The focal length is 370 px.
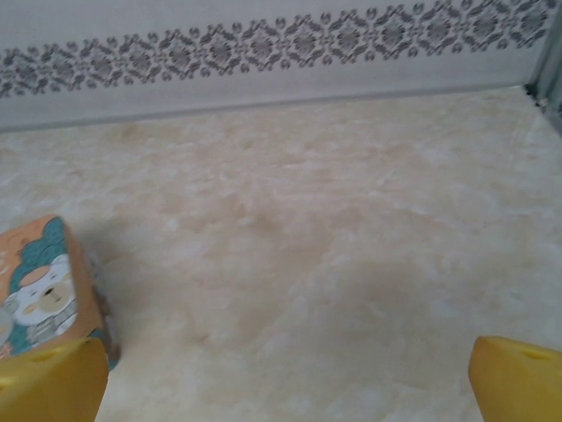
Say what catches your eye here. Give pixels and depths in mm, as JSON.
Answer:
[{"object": "tin", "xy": [38, 288], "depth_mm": 266}]

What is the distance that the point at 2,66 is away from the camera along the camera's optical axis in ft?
1.808

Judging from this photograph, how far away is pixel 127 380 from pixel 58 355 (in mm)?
240

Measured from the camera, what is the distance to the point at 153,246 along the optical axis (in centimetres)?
37.8

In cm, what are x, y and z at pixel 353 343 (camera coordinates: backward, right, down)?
(-28.3, 5.7, 10.3)

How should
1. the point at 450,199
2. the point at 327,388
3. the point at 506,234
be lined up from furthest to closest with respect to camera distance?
the point at 450,199, the point at 506,234, the point at 327,388

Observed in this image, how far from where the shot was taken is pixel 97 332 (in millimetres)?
272

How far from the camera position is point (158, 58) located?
0.535 m

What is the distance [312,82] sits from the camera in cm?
54.9

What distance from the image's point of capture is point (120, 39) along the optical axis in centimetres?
51.8

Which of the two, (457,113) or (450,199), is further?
(457,113)

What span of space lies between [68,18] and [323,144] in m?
0.384

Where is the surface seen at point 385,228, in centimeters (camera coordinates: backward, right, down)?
(-35.7, 10.2, 1.7)

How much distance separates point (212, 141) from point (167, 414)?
332 mm

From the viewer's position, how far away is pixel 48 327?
242 mm

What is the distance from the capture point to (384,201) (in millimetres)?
382

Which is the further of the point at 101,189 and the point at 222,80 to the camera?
the point at 222,80

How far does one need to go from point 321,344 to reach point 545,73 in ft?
1.639
